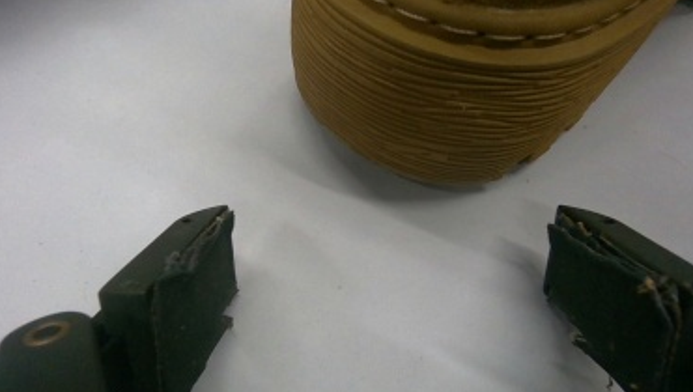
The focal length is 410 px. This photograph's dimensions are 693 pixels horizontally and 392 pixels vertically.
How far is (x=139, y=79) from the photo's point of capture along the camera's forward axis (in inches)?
5.60

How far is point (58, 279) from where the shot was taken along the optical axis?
0.106 meters

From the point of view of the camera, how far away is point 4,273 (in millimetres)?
107

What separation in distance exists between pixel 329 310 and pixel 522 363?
0.156 ft

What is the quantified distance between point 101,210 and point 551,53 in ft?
0.393

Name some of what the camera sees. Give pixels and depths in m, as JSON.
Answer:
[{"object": "tan boot", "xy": [464, 94], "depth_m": 0.080}]

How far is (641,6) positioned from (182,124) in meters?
0.125

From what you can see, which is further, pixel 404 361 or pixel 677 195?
pixel 677 195

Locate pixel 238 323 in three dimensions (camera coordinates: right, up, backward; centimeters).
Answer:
(-2.7, -3.2, -10.0)

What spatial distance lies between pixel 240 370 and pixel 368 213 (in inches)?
2.03

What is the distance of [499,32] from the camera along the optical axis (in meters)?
0.073

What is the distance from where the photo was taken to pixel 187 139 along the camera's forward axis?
129 millimetres

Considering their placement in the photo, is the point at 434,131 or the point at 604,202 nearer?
the point at 434,131

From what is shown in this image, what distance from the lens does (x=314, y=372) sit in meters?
0.094

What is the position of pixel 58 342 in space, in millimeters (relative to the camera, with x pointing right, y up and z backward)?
(-39, -20, -55)

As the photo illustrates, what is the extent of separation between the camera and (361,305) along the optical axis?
4.00 inches

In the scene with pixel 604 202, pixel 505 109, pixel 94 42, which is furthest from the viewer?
pixel 94 42

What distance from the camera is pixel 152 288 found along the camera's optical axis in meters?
0.060
